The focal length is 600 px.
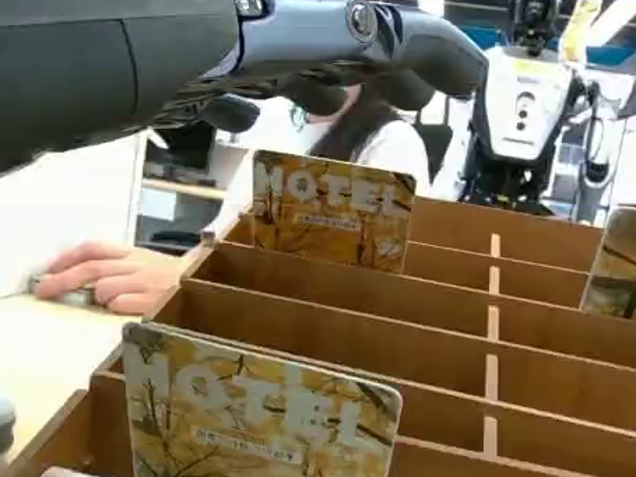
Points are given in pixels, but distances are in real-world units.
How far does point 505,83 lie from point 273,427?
1880 millimetres

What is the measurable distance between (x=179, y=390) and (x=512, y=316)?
0.12 meters

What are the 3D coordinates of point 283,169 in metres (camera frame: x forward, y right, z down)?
(0.197, -0.011, -0.022)

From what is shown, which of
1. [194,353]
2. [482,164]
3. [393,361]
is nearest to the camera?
[194,353]

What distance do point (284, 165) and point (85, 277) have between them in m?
0.36

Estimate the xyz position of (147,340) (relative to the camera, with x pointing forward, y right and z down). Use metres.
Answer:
(0.111, -0.032, 0.019)

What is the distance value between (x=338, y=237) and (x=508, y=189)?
184.9 cm

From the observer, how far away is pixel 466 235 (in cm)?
23.6

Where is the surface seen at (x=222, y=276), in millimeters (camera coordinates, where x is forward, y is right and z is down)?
(211, -33, 13)

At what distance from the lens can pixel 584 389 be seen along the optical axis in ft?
0.53

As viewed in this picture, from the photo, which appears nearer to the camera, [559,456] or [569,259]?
[559,456]

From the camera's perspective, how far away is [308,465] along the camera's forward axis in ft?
0.37

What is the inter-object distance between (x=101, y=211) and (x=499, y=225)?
0.45m

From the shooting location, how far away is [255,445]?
0.12 meters

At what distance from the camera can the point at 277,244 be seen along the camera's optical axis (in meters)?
0.21

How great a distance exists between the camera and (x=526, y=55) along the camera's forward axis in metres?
1.85

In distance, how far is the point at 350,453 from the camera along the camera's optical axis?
0.11 m

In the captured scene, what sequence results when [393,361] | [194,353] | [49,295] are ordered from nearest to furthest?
1. [194,353]
2. [393,361]
3. [49,295]

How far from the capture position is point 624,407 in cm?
15.9

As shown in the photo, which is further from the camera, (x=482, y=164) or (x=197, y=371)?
(x=482, y=164)

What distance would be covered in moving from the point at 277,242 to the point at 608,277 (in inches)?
4.25

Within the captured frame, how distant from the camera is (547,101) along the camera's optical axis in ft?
5.90

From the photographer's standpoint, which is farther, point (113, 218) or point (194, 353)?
point (113, 218)
